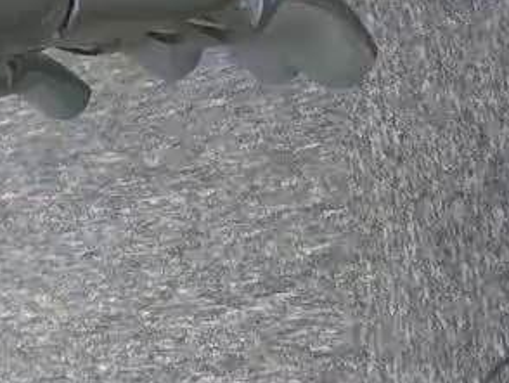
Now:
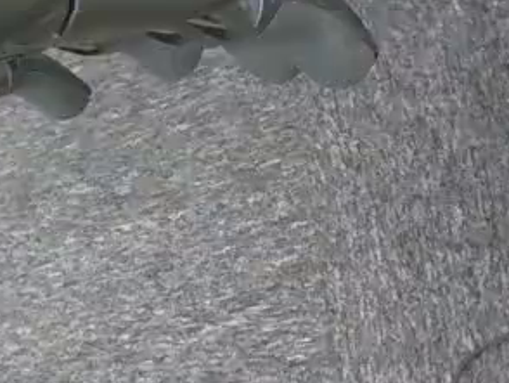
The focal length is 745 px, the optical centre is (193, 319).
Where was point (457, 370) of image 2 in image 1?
[486, 375]
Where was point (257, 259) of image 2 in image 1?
[287, 244]
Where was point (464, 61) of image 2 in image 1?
out of view
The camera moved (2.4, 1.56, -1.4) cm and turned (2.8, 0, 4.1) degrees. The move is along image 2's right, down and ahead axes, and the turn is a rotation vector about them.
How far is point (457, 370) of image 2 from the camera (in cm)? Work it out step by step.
In image 1: (486, 375)
Lens distortion: small
With the camera's turn undone = (486, 375) rotated by (-2.8, 0, -4.1) degrees = (492, 391)
Parallax in x = 492 - 457 = 35 px
Pixels from centre = 492 - 193 = 299 px
Depth = (focal length · move right - pixels from centre · move ahead) / parallax = (745 · 2.4 - 299 · (-1.4)) / 35 = (1788 - (-418.6)) / 35 = 2206.6 / 35 = 63.0 cm
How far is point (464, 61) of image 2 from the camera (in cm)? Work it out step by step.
In image 1: out of view, so can't triangulate
Estimated depth ≈ 66.9 cm
